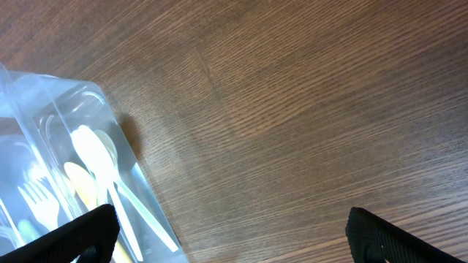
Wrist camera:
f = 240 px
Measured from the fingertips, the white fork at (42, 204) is 34 centimeters away.
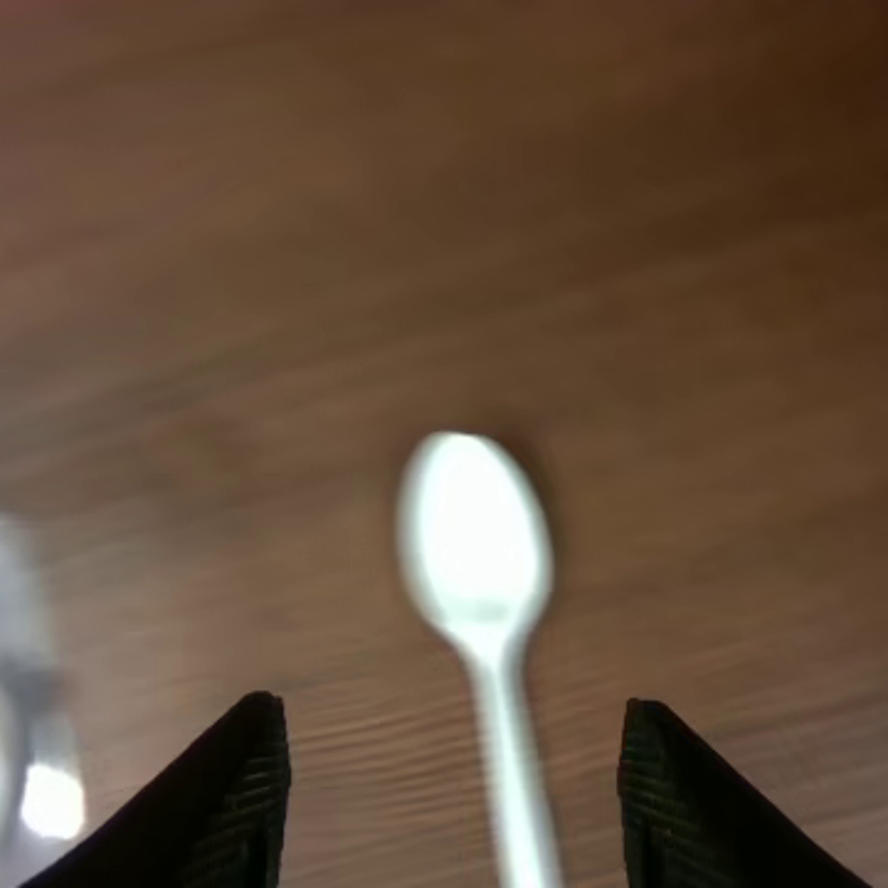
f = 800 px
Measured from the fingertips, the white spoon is 15 centimeters away.
